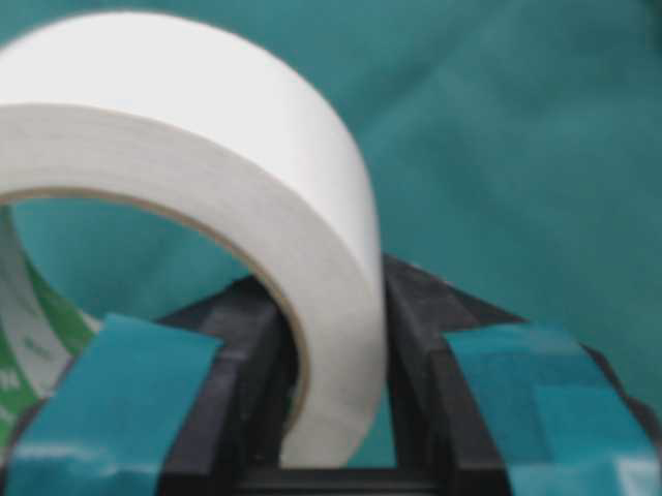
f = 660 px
Measure the straight-line distance from pixel <659, 321> to pixel <572, 257>.
A: 0.024 m
B: 0.045 m
Answer:
B
Camera distance of the roll at <208, 176>?
A: 0.198 m
B: 0.101 m
C: 0.390 m
D: 0.051 m
Answer:
B
Quick one: depth of pixel <151, 225>?
A: 0.220 m
B: 0.367 m
C: 0.614 m
D: 0.131 m
Answer:
B
So how far away from us is pixel <468, 458> in this picture?
A: 0.103 m
B: 0.048 m
C: 0.150 m
D: 0.070 m
Answer:
D
From the camera, how far is pixel <331, 17>?
A: 0.236 m
B: 0.108 m
C: 0.349 m
D: 0.160 m
Answer:
C
Looking at this photo, what's the depth of pixel <639, 324>?
A: 0.420 m
B: 0.132 m
C: 0.285 m
D: 0.194 m
Answer:
C
